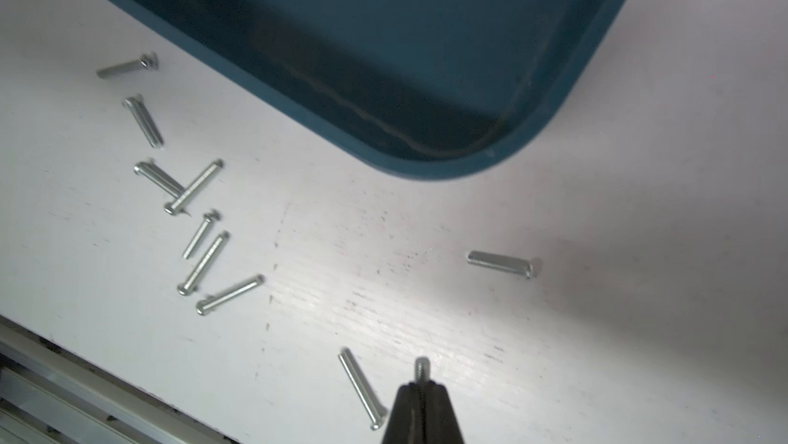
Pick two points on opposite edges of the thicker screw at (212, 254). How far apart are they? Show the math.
Real size ≈ 4.8 cm
Edges: (181, 294), (229, 233)
Size in the image = √((229 - 181)² + (294 - 233)²) = 78 px
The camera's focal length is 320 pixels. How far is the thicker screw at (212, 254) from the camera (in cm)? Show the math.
Depth = focal length × real size / size in the image = 320 × 4.8 / 78 = 19.7 cm
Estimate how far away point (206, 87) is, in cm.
19.9
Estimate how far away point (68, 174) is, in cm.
22.0
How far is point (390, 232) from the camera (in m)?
0.18
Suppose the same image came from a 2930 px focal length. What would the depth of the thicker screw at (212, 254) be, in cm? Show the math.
Depth = focal length × real size / size in the image = 2930 × 4.8 / 78 = 180.3 cm
